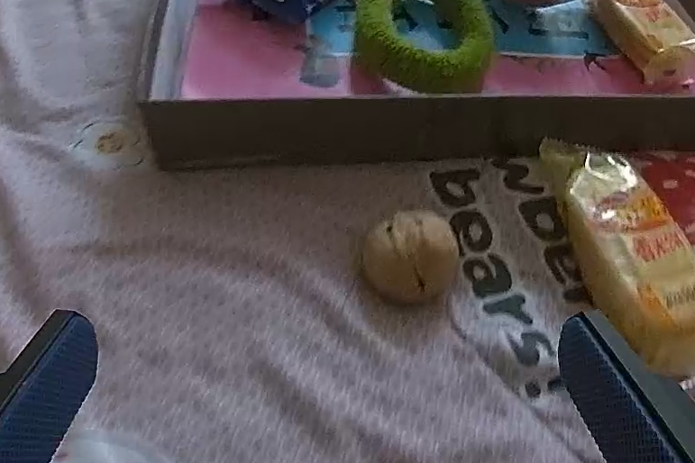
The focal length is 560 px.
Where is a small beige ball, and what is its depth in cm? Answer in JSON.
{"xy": [409, 254], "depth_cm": 18.0}
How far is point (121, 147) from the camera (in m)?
0.22
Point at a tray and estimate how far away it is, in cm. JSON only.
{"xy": [253, 116], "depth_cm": 20.3}
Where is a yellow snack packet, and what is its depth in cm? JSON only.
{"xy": [644, 275], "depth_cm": 15.9}
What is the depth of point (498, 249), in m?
0.20
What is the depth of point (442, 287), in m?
0.18
